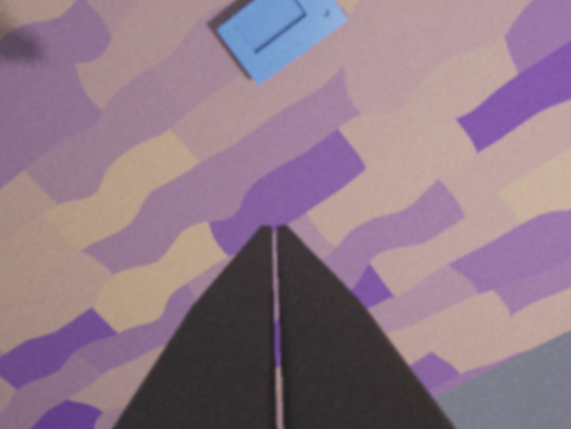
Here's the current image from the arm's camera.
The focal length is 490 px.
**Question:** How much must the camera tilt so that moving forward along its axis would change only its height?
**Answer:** 27 deg

